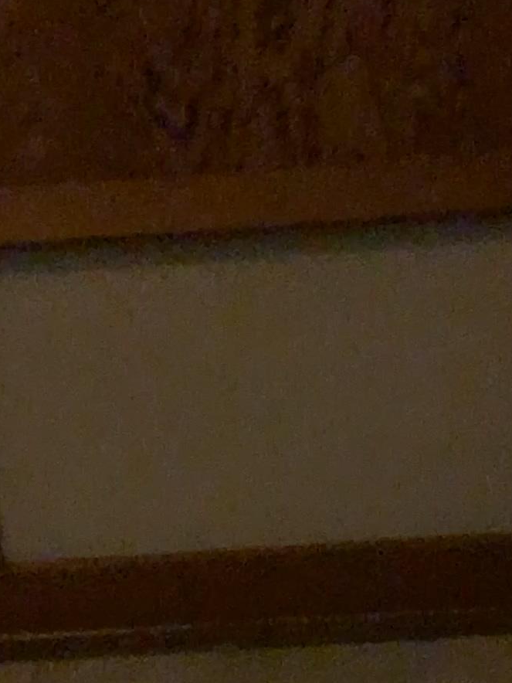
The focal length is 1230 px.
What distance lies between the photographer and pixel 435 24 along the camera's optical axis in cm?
217

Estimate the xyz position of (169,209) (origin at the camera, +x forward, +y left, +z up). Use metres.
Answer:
(2.27, 0.16, 0.24)

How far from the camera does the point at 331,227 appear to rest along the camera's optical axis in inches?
90.4

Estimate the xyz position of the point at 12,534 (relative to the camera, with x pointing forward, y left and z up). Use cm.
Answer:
(248, 50, -39)

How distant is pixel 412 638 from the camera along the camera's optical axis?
2.52m

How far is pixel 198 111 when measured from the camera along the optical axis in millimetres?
2208

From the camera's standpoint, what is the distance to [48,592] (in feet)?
8.22

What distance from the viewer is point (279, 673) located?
2.45 m

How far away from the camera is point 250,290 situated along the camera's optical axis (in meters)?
2.34

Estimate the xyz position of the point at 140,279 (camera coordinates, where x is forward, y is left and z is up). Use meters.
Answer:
(2.32, 0.22, 0.11)

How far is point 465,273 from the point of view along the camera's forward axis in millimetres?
2339

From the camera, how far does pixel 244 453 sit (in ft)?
8.02
